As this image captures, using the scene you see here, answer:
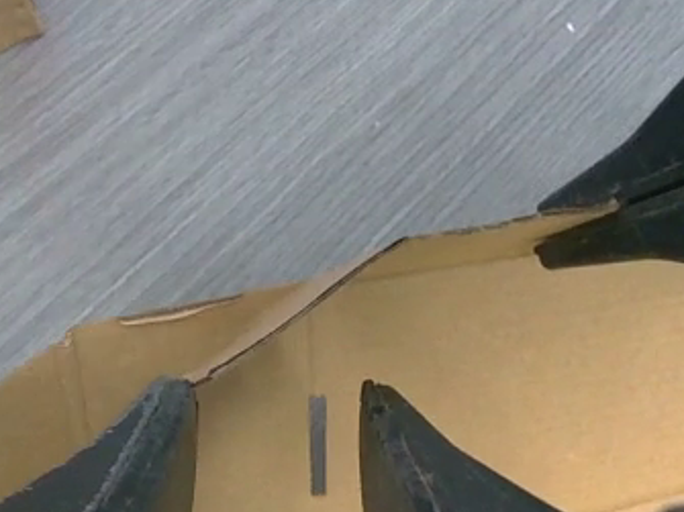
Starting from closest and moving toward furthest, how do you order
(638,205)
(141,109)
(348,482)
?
(638,205) → (348,482) → (141,109)

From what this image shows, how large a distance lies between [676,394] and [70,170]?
21.1cm

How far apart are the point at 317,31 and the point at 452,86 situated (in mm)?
56

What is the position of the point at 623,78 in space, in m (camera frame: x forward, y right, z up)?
(0.321, 0.109, 0.068)

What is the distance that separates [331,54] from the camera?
0.310 meters

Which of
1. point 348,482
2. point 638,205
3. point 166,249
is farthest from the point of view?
point 166,249

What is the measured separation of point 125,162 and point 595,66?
0.184 m

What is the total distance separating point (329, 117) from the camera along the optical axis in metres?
0.299

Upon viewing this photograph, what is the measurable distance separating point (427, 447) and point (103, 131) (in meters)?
0.213

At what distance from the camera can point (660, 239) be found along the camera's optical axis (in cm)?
13.6

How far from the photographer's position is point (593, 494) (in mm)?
248

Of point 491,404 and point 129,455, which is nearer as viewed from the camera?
point 129,455

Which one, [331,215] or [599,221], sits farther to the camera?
[331,215]

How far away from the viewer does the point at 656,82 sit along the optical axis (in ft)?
1.056

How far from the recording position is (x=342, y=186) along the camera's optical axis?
0.287 metres

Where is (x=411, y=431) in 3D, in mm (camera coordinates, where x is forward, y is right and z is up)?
(116, 10, -26)

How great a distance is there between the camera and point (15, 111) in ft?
0.933

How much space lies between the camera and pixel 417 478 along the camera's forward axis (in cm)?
9.7

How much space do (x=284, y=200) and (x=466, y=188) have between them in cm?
6.6

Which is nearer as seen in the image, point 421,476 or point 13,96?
point 421,476

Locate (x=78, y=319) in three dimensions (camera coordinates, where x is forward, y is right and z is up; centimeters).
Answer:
(25.6, -8.6, -2.1)

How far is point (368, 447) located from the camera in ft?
0.447
